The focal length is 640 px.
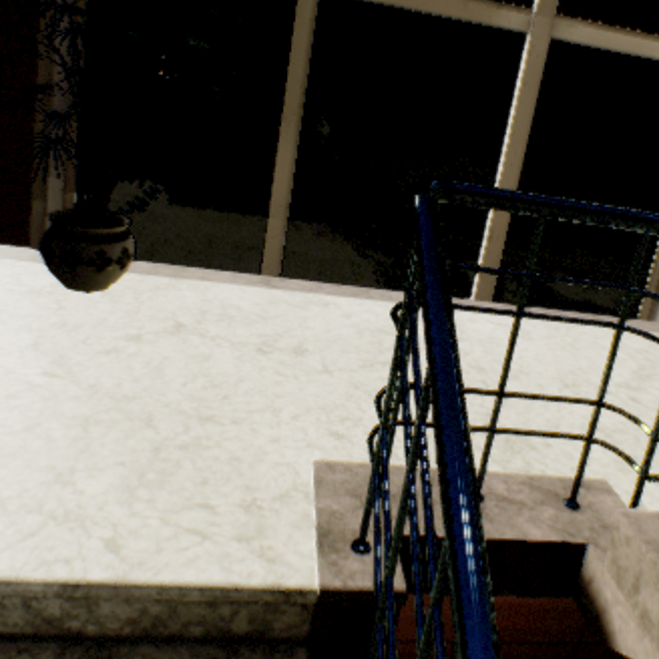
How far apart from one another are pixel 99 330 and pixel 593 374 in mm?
2325

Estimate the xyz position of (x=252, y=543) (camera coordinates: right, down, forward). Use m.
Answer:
(-0.19, 0.54, 1.79)

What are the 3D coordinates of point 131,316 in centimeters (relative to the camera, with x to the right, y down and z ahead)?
(-89, -8, 304)

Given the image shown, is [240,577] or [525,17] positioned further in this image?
[525,17]

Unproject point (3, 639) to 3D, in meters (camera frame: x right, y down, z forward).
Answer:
(-0.74, 0.70, 1.67)

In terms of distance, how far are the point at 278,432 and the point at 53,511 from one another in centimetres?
73

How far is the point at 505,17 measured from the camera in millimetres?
3505

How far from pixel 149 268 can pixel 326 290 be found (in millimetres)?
1000

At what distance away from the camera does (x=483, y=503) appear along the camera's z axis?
6.82 feet

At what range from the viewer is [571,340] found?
11.8 ft

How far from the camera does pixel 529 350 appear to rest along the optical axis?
132 inches

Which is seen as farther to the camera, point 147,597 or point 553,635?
point 553,635

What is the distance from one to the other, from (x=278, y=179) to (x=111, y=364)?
5.38 ft

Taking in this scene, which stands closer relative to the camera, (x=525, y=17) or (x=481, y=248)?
(x=525, y=17)

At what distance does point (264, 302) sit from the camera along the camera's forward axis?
3.45 metres

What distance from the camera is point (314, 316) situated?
11.0 feet

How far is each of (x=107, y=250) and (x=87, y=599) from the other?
180cm

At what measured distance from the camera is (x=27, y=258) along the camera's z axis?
356cm

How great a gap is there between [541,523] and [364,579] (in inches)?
25.0

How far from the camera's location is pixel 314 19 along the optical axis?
3.42m

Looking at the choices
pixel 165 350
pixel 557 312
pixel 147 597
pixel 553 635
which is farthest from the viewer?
pixel 553 635

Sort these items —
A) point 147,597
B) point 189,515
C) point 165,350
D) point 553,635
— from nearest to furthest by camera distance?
point 147,597 < point 189,515 < point 165,350 < point 553,635

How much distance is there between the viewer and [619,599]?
179 cm
